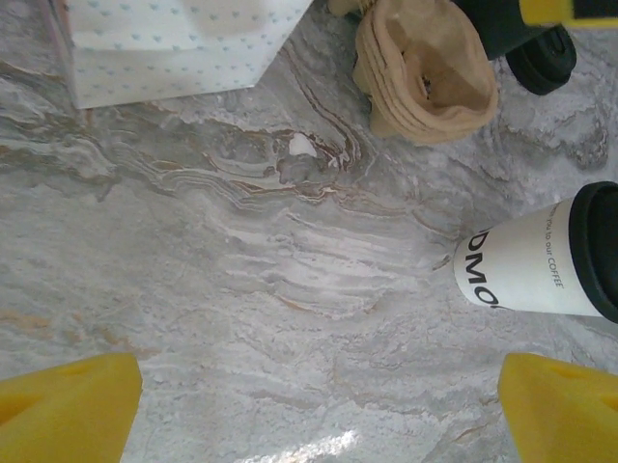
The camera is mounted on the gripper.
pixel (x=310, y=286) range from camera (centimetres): 25.4
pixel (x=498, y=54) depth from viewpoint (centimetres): 33.5
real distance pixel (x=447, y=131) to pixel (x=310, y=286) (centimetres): 14.0
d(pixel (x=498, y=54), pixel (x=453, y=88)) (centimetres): 7.8
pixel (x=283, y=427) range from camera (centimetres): 22.7
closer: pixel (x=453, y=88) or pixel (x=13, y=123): pixel (x=13, y=123)
